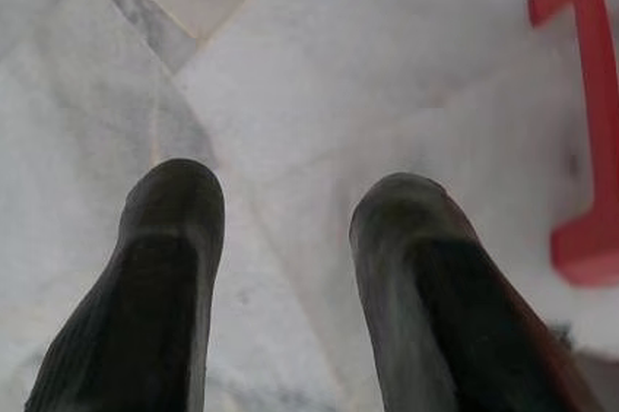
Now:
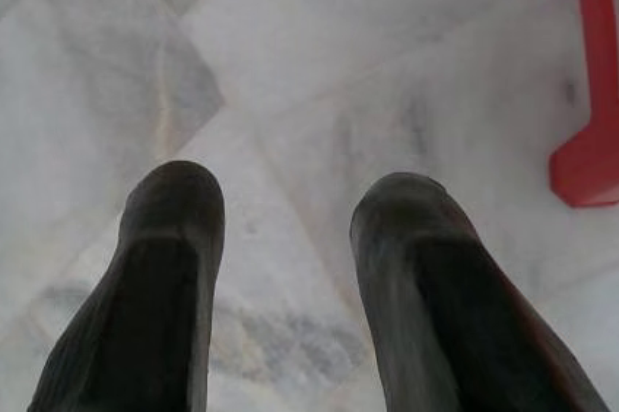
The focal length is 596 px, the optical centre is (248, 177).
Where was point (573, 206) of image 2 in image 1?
[574, 285]
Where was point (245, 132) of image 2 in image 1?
[240, 196]
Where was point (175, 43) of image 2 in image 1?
[169, 101]
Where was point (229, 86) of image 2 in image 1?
[224, 149]
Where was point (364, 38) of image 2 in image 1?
[362, 102]
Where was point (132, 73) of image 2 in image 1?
[124, 132]
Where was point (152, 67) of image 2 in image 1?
[145, 126]
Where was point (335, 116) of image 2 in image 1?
[331, 182]
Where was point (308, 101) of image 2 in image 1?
[304, 166]
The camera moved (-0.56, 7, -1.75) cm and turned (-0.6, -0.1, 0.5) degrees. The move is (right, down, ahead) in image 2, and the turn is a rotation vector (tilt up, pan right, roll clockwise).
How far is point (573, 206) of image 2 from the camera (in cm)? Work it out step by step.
Same point in image 1: (574, 285)
Lens distortion: small
With the camera's turn undone = (574, 285) rotated by (0.6, 0.1, -0.5) degrees = (576, 276)
Shift in y = 276 - 206 = 70 px
Pixels from centre = 276 - 177 = 99 px
Depth = (focal length · move down - pixels from centre · move ahead) / shift = (596 · 7 - 99 · (-1.75)) / 70 = (4172 - (-173.25)) / 70 = 4345.25 / 70 = 62.1 cm
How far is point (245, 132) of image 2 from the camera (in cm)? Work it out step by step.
Same point in image 1: (240, 196)
Lens distortion: small
With the camera's turn undone = (240, 196) rotated by (0.6, 0.1, -0.5) degrees = (241, 190)
Shift in y = 190 - 132 = 58 px
Pixels from centre = 190 - 177 = 13 px
Depth = (focal length · move down - pixels from centre · move ahead) / shift = (596 · 7 - 13 · (-1.75)) / 58 = (4172 - (-22.75)) / 58 = 4194.75 / 58 = 72.3 cm
